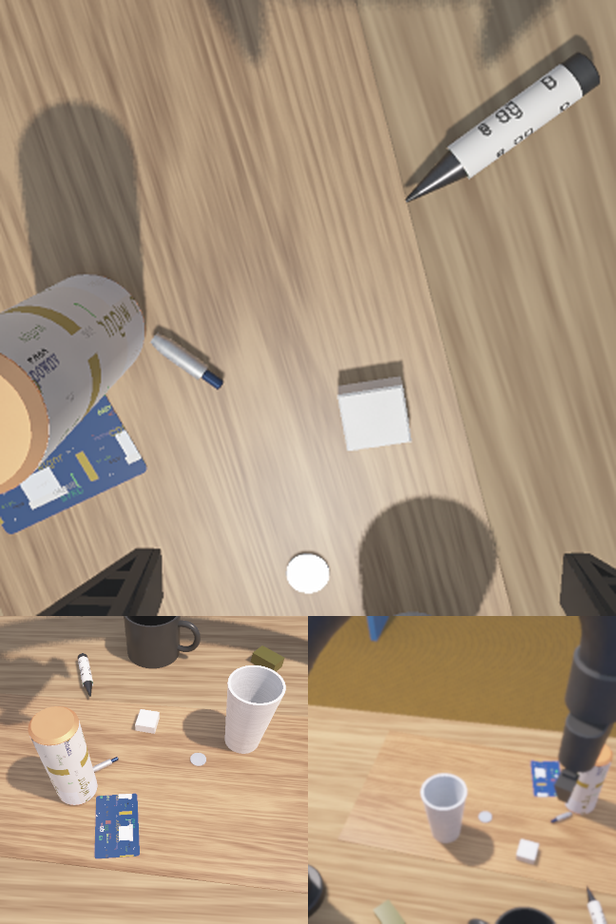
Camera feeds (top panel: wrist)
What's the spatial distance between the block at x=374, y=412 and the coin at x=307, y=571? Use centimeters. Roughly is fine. Roughly 10 cm in a straight line.
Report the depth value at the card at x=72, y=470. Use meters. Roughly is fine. About 0.39 m from the camera.
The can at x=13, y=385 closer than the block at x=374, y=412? Yes
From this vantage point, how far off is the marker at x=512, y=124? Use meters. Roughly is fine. Approximately 0.33 m.
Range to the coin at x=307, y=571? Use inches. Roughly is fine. Around 16 in.
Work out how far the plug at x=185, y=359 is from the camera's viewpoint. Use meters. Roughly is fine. About 0.37 m.
